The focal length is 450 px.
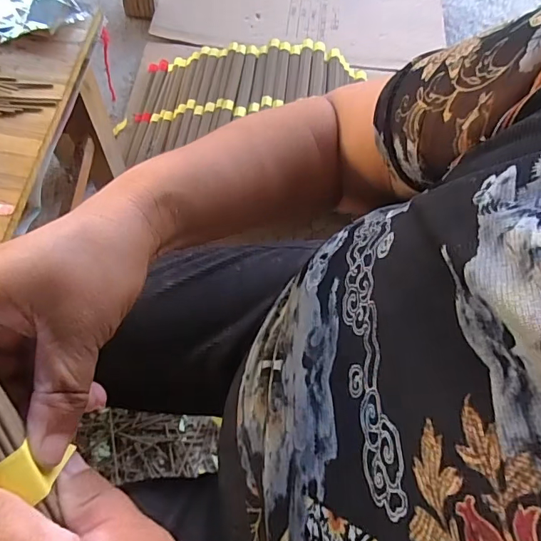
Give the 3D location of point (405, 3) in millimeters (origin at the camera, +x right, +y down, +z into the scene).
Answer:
(354, -713, 1155)

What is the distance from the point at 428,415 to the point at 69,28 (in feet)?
1.727

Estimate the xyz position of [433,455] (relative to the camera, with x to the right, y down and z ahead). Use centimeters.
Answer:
(5.5, 6.2, 17.0)

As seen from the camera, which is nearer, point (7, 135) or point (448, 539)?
point (448, 539)

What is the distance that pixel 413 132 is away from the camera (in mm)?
242

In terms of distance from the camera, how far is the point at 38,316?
6.75 inches

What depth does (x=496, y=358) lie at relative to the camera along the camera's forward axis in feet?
0.530

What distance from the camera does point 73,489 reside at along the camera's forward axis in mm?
178

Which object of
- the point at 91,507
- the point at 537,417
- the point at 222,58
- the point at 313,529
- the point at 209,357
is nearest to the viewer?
the point at 537,417

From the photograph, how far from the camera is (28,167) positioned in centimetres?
41.1

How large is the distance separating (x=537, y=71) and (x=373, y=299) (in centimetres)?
11.8

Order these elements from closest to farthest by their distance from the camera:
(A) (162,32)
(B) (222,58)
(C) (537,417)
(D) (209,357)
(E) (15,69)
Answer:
(C) (537,417), (D) (209,357), (E) (15,69), (B) (222,58), (A) (162,32)

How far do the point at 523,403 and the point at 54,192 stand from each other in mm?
908

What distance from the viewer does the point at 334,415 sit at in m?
0.213

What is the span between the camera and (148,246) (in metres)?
0.207

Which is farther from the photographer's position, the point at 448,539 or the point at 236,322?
the point at 236,322

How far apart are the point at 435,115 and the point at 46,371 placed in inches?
8.44

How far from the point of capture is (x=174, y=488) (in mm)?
418

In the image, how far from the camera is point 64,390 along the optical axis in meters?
0.175

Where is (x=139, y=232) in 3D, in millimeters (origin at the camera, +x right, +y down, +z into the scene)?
(-62, -19, 203)

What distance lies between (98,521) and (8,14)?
51.8cm

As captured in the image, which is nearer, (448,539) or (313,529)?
(448,539)

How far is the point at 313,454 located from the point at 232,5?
3.755ft
